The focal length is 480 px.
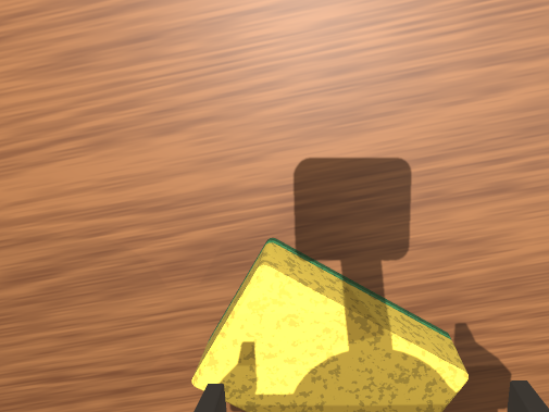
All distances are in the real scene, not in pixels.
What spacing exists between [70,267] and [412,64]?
0.631 ft

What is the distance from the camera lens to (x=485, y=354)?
24.1 cm

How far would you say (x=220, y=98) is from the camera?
0.22 m

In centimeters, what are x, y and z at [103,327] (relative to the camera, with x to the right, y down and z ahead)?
(-8.9, 6.4, 25.8)

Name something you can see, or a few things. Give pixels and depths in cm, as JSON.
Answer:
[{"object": "sponge", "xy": [331, 361], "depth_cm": 20.9}]

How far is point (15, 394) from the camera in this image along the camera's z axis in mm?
275

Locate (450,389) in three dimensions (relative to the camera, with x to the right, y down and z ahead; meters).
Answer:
(0.079, 0.083, 0.207)

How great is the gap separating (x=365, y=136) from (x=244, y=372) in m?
0.12

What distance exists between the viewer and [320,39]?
0.21 meters

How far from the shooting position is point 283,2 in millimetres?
207

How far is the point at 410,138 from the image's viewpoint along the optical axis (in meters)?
0.22

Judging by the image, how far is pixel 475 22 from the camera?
7.89 inches

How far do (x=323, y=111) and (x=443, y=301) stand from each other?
113 mm

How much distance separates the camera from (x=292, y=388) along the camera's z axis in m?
0.21
